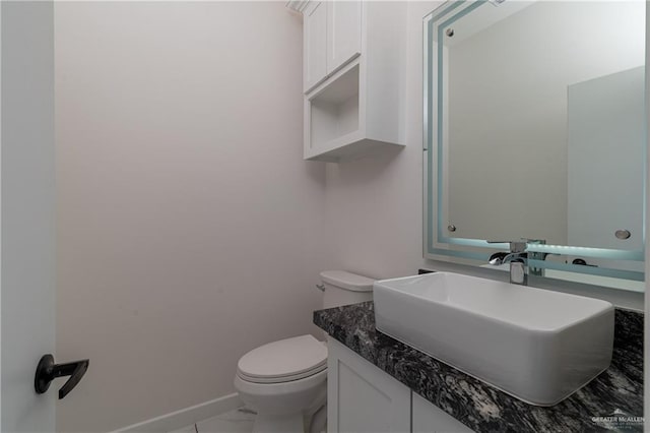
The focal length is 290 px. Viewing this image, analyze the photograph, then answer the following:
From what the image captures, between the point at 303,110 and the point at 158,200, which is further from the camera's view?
the point at 303,110

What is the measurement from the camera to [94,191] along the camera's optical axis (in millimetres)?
1323

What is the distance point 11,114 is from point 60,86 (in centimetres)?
122

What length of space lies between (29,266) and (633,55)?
1.33 meters

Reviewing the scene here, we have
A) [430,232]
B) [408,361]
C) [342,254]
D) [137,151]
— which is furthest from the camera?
[342,254]

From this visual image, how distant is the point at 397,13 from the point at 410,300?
1249 millimetres

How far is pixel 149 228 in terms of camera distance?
4.71 ft

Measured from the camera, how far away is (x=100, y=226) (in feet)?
4.37

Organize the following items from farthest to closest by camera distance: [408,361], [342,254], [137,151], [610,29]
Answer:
[342,254] → [137,151] → [610,29] → [408,361]

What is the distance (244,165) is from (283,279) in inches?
28.4

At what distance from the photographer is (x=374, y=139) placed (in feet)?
4.04

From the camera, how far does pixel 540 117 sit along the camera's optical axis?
889mm

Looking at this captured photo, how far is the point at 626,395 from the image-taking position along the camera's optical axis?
1.68 ft

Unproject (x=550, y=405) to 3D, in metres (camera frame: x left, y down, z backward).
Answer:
(-0.37, 0.31, -0.48)

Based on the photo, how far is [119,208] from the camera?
137cm

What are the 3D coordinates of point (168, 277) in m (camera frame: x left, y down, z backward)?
(0.80, 0.31, -1.48)

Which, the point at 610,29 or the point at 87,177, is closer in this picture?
the point at 610,29

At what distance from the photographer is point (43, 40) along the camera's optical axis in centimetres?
49

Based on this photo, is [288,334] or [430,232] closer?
[430,232]

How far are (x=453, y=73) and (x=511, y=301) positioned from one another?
0.86m

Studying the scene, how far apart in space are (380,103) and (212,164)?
36.9 inches

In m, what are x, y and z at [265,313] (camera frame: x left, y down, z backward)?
(0.35, 0.58, -1.73)

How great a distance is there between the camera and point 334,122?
1714mm
